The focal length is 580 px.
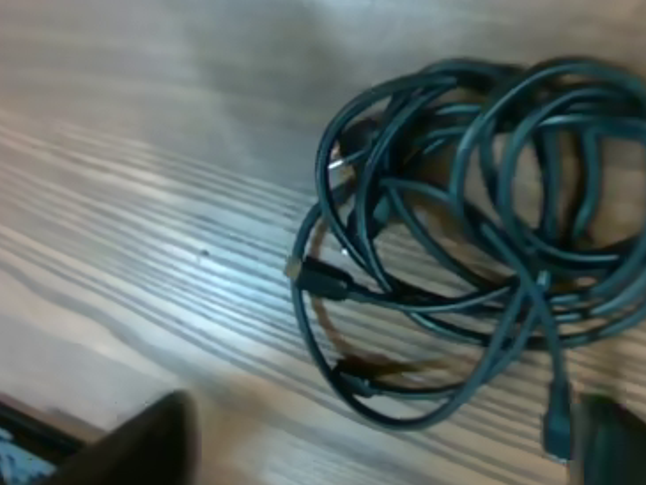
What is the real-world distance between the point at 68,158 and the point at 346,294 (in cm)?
19.2

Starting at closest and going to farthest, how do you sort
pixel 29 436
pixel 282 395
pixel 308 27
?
pixel 308 27, pixel 282 395, pixel 29 436

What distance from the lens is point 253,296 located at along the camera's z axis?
0.316 metres

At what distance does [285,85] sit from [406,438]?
0.611 feet

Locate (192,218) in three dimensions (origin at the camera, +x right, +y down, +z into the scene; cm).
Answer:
(-6.9, -1.3, 31.9)

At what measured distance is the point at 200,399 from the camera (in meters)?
0.364

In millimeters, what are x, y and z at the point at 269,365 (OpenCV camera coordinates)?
(-28, 68, 327)

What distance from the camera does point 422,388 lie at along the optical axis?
27.9cm

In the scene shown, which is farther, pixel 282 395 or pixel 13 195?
pixel 13 195

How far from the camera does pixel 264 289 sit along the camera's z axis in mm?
310

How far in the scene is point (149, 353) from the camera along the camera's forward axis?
0.373 metres

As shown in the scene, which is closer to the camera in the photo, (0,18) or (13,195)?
(0,18)

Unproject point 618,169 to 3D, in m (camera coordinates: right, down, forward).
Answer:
(0.113, -0.028, 0.206)

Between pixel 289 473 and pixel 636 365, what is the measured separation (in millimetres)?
210

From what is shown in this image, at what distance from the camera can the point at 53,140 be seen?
0.350 meters

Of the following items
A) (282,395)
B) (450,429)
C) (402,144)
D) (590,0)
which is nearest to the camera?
(590,0)

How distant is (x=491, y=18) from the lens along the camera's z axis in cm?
21.0

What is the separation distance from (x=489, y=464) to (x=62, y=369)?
0.297 metres

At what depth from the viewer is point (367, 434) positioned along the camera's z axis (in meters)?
0.310

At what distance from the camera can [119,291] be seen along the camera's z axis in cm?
36.7

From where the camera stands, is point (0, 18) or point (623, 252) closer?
point (623, 252)

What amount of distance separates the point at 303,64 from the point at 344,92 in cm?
2.3

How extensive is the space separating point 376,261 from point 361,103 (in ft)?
0.216
